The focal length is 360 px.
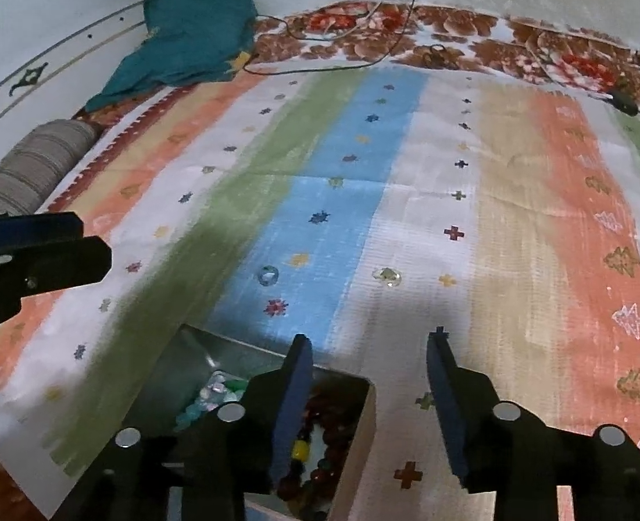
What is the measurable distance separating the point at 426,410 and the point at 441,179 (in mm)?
267

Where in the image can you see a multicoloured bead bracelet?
[313,456]

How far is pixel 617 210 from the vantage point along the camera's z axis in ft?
1.050

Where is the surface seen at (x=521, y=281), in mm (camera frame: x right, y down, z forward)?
(180, 19, 286)

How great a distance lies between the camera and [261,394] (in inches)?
3.50

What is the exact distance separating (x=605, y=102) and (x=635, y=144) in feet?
0.535

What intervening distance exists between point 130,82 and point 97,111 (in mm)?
114

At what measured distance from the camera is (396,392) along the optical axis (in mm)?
247

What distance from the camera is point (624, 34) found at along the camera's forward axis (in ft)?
1.814

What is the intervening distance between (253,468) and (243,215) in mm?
358

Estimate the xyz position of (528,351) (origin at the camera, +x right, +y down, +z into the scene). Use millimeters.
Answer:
(164, 74, 244)

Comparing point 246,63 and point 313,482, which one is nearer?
point 313,482

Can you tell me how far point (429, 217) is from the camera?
13.95 inches

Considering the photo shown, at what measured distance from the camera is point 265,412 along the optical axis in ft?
0.267

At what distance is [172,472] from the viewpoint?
0.218ft

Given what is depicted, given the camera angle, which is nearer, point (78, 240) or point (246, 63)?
point (78, 240)

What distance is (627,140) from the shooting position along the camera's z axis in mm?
416
